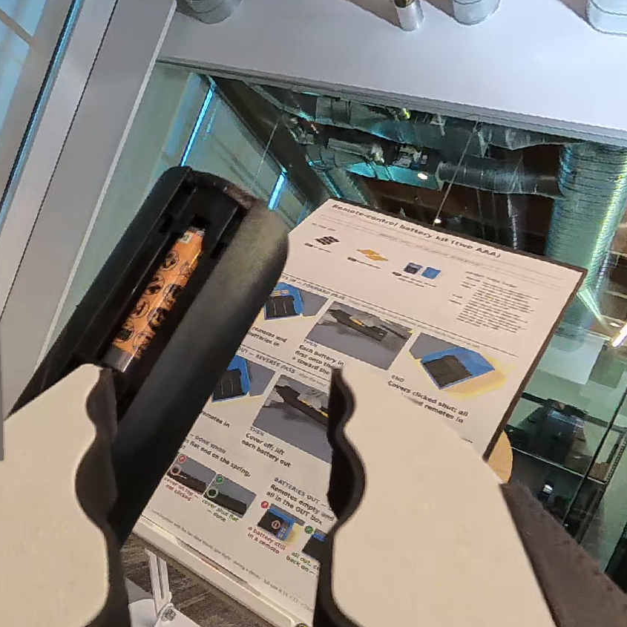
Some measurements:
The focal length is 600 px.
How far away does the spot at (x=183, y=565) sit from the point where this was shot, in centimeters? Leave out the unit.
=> 45
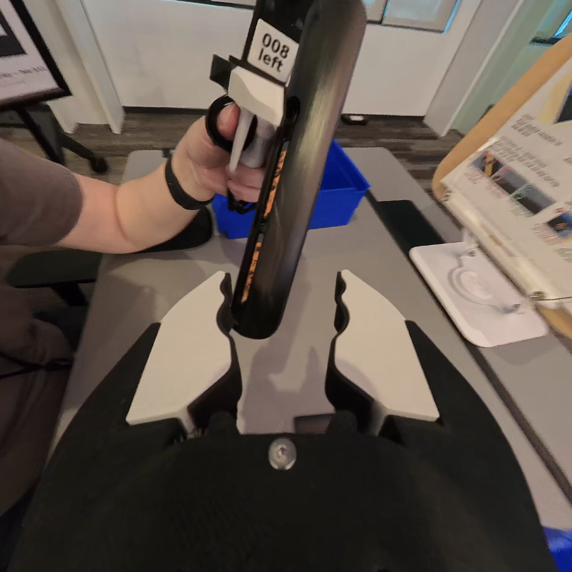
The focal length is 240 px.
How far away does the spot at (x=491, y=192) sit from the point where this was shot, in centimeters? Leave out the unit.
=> 35
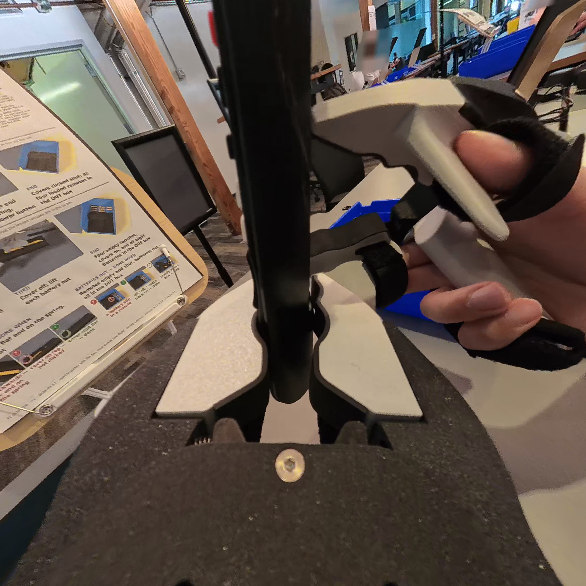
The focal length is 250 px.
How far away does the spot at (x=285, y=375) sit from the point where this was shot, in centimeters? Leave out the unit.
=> 10
